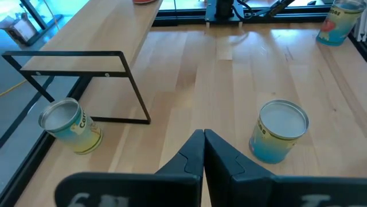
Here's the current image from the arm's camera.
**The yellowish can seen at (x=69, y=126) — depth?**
The depth is 30.8 cm.

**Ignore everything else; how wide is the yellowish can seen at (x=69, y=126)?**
About 6.2 cm.

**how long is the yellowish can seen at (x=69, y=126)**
It's about 11.4 cm long.

